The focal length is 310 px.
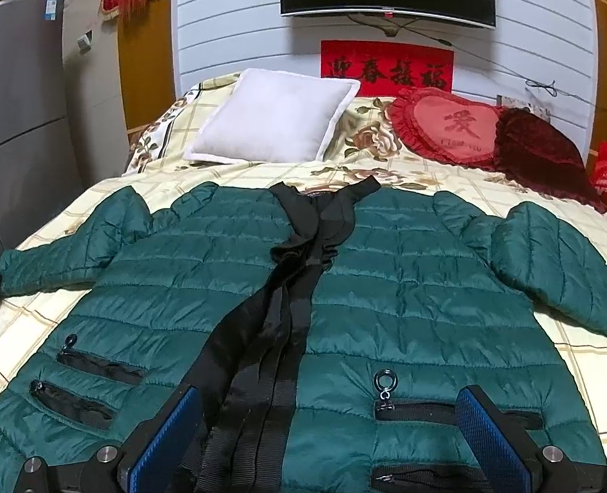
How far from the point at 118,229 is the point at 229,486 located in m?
0.367

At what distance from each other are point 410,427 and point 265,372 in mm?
92

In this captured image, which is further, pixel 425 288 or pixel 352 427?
pixel 425 288

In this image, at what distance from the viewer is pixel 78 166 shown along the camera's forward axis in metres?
1.472

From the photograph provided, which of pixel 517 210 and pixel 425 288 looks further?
pixel 517 210

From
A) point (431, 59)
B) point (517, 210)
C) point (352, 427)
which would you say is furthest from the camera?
point (431, 59)

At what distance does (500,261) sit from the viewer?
265 millimetres

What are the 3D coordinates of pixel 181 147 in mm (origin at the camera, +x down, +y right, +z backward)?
(-352, -415, -962)

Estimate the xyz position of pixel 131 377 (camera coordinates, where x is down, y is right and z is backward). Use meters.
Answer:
(0.083, -0.120, -0.174)

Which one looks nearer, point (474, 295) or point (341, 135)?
point (474, 295)

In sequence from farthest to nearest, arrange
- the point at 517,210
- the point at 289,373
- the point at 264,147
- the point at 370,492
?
the point at 264,147 > the point at 517,210 > the point at 289,373 > the point at 370,492

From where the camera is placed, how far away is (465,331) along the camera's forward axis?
7.82 inches

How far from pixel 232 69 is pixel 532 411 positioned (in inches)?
54.33

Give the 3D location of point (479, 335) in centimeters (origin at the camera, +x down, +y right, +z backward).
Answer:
(6.2, 12.9, -19.3)

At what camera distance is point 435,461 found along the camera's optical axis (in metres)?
0.116

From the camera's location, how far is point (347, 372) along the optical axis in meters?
0.171

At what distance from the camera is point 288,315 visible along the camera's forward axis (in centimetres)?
21.9

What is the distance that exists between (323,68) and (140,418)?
1.225 m

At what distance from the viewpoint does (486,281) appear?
0.254m

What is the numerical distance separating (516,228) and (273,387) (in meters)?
0.306

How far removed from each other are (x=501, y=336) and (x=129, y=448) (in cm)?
23.8

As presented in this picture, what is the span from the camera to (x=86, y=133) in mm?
1372

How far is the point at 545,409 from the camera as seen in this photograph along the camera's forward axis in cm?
12.9
